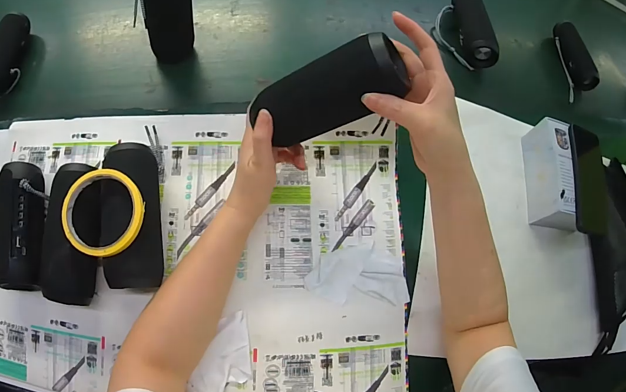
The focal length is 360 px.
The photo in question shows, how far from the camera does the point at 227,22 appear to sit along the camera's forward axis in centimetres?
51.2

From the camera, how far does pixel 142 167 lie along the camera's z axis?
1.193ft

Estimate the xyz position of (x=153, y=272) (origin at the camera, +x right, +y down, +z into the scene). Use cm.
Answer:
(-16.3, 8.3, 34.5)

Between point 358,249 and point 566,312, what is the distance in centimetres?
36.7

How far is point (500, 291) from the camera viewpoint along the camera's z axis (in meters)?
0.349

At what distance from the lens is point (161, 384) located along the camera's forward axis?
0.945ft

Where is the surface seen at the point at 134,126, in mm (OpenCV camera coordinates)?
(-228, -89, 418)

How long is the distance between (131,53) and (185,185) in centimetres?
24.1

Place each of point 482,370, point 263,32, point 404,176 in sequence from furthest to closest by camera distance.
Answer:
point 263,32 > point 404,176 > point 482,370

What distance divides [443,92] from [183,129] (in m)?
0.316

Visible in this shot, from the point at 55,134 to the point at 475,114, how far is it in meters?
0.625

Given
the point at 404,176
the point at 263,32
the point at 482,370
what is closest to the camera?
the point at 482,370

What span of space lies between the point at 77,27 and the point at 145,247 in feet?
1.412

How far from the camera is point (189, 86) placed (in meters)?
0.469

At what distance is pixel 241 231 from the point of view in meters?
0.367

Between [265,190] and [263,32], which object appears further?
[263,32]

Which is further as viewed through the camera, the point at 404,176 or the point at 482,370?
the point at 404,176

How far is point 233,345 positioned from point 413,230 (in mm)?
255

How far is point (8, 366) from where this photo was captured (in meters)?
0.301

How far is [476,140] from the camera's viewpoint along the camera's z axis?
509 mm

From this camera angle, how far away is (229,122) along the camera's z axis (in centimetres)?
44.9

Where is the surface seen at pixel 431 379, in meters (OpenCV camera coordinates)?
(0.156, 0.227, 0.392)
